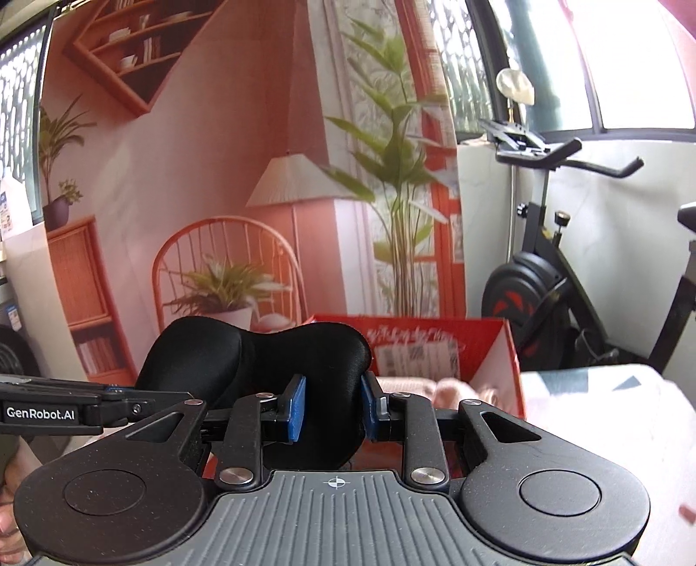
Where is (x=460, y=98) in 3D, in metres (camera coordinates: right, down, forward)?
(0.677, -1.071, 1.372)

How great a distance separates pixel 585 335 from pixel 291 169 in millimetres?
852

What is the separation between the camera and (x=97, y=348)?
2.634ft

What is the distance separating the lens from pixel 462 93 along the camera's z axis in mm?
1365

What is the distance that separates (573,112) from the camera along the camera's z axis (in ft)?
3.12

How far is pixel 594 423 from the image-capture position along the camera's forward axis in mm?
330

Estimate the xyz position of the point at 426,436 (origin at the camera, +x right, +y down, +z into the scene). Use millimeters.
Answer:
(23, 33, 72)

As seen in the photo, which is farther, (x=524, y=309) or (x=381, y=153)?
(x=524, y=309)

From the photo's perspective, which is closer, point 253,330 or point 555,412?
point 555,412

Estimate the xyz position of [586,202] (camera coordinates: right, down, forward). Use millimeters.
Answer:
(975, -381, 916)

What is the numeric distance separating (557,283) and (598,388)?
0.56m

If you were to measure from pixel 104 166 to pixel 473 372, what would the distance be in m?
0.99

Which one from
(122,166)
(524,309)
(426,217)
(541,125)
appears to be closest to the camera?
(122,166)

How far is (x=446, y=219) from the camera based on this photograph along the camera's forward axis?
2.998ft

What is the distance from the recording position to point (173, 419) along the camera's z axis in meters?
0.08

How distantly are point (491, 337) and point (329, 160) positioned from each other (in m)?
0.61

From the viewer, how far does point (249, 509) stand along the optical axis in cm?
4.8

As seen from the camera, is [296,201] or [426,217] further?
[426,217]

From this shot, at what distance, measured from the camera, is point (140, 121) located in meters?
0.67

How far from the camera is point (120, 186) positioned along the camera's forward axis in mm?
706

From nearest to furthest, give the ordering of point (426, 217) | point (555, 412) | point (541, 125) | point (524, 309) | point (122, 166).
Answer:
point (555, 412) → point (122, 166) → point (426, 217) → point (524, 309) → point (541, 125)

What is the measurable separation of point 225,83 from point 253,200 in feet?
1.13

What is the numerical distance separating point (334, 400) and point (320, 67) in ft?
2.96
